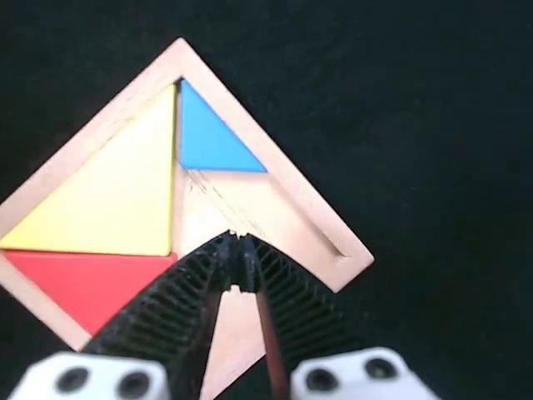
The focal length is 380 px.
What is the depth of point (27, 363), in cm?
16.5
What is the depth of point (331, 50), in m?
0.16
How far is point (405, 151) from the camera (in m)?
0.17
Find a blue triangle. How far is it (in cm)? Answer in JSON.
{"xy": [208, 137], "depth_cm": 15.5}
